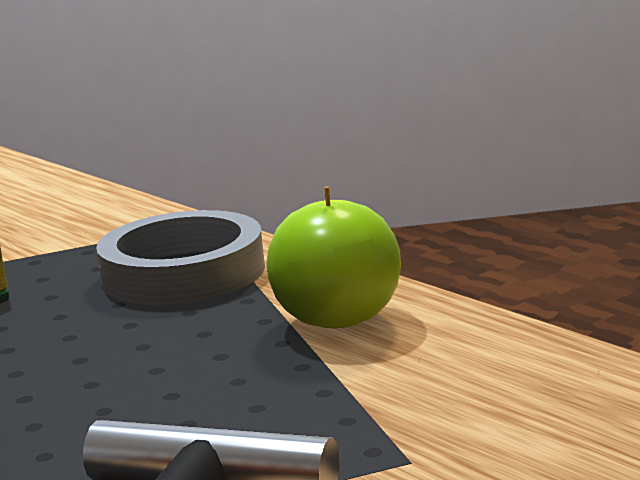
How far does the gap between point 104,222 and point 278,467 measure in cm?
43.1

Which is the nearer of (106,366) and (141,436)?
(141,436)

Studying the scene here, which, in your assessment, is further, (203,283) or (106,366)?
(203,283)

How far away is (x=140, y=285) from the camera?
85.5cm

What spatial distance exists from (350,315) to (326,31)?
8.384 ft

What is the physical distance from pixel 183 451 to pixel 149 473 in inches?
0.90

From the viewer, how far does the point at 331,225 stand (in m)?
0.770

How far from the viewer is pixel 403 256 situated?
325.5 centimetres

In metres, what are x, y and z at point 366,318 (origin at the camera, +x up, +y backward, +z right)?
(-0.042, -0.787, 0.025)

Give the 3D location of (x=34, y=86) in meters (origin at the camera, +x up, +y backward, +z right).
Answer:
(0.342, -3.279, -0.636)

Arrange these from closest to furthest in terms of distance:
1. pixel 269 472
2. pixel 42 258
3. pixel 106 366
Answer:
pixel 269 472
pixel 106 366
pixel 42 258

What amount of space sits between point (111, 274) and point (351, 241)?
17.3 cm

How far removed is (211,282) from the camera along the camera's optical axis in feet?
2.804

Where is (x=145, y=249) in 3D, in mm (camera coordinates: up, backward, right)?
(-6, -926, -110)

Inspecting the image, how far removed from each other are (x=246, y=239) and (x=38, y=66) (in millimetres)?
2486

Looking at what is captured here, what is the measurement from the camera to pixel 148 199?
3.455 feet

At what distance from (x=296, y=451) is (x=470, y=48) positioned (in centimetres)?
276.9

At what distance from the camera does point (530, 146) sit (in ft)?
11.153

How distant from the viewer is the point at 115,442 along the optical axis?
2.110ft

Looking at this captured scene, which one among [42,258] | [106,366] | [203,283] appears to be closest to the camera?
[106,366]

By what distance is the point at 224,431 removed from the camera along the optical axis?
63.6 cm

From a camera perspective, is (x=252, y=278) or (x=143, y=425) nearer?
(x=143, y=425)

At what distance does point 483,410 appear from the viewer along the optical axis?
692mm
